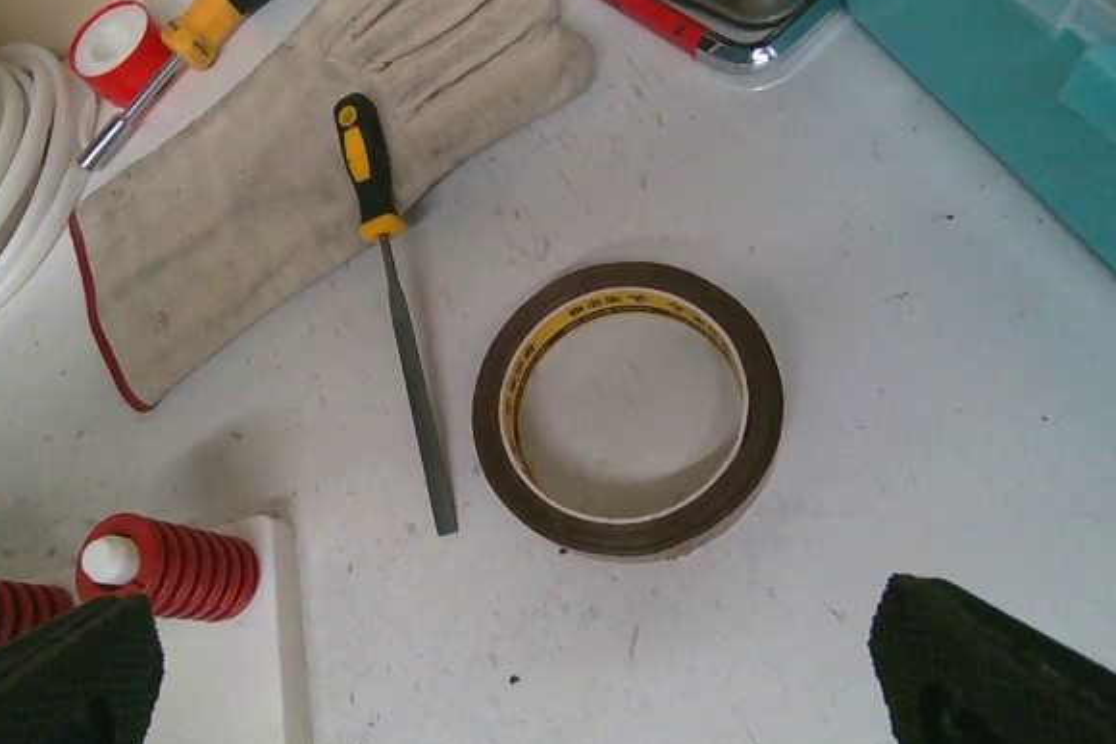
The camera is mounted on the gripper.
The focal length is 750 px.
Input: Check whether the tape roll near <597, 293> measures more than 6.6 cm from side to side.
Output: yep
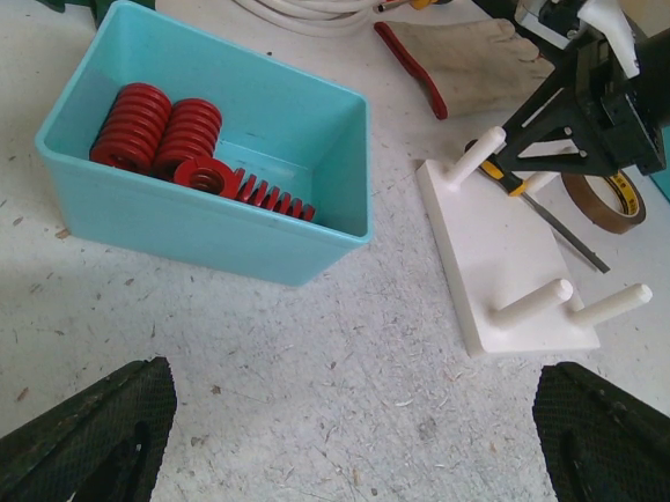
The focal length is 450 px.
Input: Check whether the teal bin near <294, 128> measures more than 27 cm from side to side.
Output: nope
